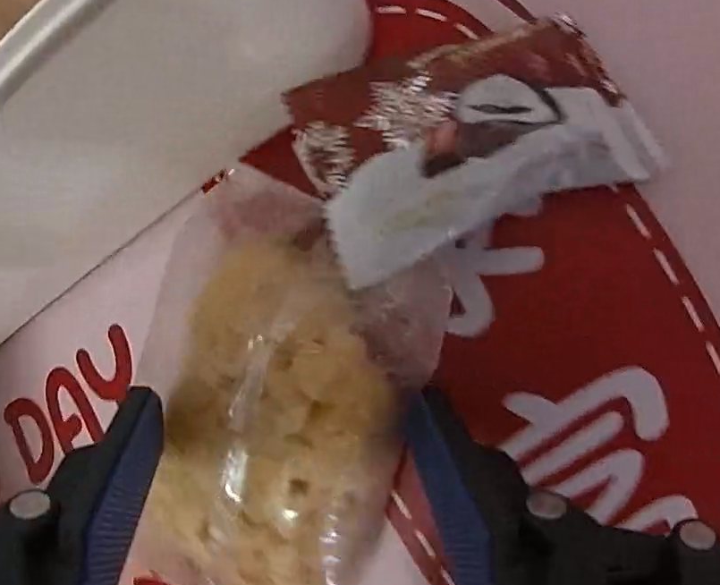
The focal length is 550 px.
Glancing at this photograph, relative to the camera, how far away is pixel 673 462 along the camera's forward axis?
0.380ft

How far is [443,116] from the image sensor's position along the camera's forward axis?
111 mm

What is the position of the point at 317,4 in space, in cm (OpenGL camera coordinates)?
(-0.8, 6.0, -10.3)

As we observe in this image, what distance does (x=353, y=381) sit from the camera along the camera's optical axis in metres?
0.121

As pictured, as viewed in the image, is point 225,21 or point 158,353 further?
point 158,353

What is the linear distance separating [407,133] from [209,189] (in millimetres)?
68

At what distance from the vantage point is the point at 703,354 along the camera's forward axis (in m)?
0.116

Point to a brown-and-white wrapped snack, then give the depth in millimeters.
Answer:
[472, 139], 109 millimeters

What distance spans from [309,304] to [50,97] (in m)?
0.071

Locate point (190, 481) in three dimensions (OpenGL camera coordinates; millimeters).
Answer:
(-39, -46, -120)

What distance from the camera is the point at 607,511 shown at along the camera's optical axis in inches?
4.69

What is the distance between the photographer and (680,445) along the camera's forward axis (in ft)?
0.380

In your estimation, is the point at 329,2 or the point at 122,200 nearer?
the point at 329,2

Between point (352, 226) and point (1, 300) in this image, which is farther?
point (1, 300)

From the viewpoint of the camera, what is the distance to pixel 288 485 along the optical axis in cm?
11.6

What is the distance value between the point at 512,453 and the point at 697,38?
122mm

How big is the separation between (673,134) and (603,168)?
25 millimetres

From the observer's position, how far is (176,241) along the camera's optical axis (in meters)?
0.155
